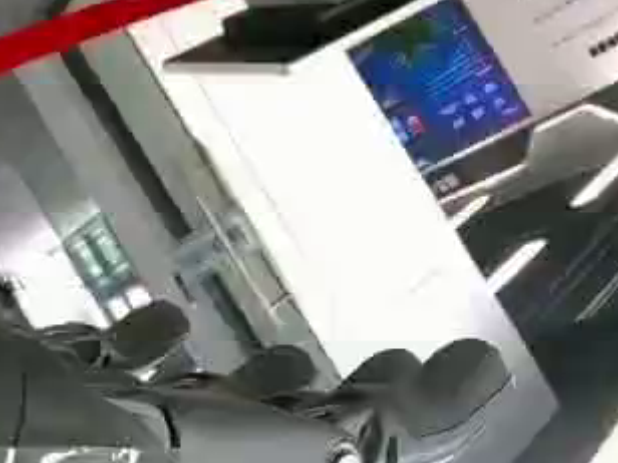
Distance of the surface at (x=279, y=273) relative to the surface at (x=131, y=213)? 0.90m
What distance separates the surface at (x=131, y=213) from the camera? 3.94m
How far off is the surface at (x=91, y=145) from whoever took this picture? 3.93m
